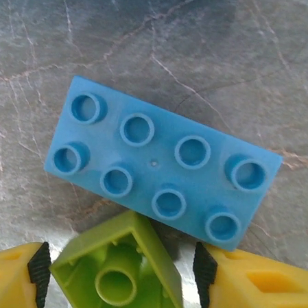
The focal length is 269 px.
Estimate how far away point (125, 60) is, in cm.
9.4
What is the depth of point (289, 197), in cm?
9.2
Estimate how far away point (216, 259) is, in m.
0.076
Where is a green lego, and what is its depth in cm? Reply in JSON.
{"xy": [124, 249], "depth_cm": 9.2}
